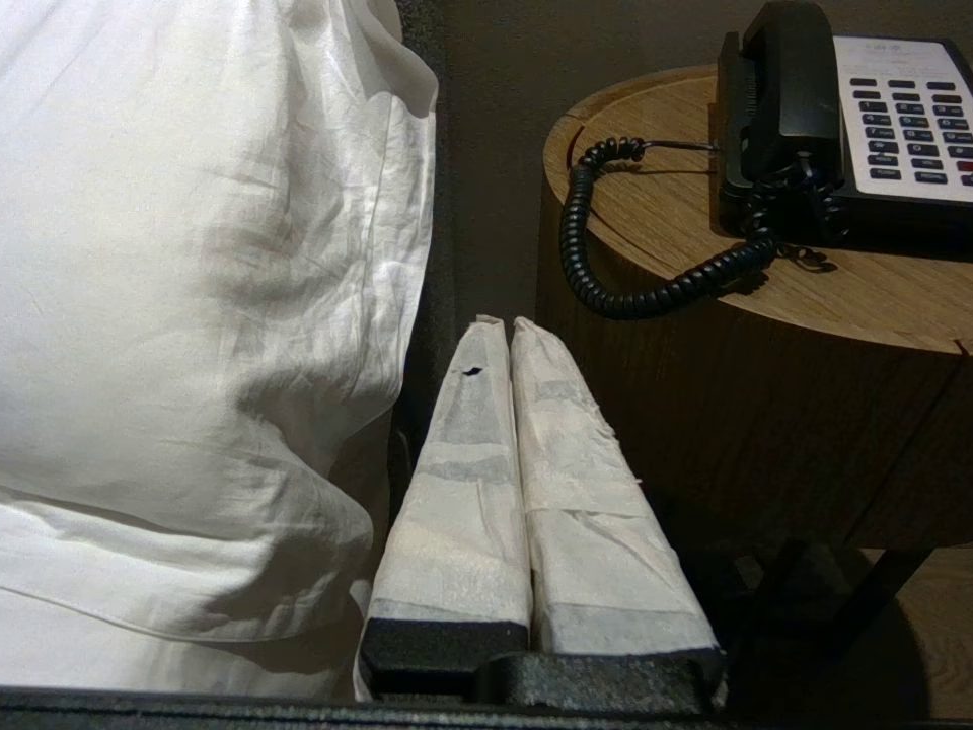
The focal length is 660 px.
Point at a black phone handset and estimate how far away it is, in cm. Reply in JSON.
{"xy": [779, 145], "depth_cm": 35.7}
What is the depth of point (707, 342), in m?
0.35
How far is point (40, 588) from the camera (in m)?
0.25
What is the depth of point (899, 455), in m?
0.35
